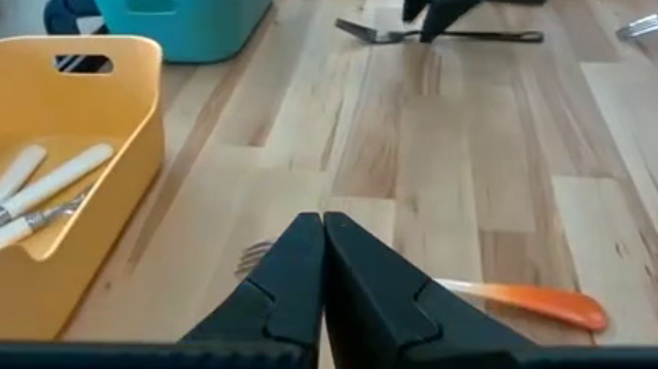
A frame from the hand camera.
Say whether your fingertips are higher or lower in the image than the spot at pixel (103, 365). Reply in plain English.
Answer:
The fingertips are higher in the image.
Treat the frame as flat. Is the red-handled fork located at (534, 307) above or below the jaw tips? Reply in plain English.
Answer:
The red-handled fork located at (534, 307) appears below the jaw tips in the frame.
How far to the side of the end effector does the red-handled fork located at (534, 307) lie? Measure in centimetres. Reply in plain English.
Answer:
Close to 10.5 centimeters to the right.
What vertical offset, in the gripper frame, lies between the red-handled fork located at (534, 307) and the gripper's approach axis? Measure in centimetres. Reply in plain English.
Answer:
9.5 centimeters down in the tool frame.
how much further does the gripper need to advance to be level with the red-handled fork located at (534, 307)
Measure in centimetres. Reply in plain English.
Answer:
About 10.3 centimeters along the axis.
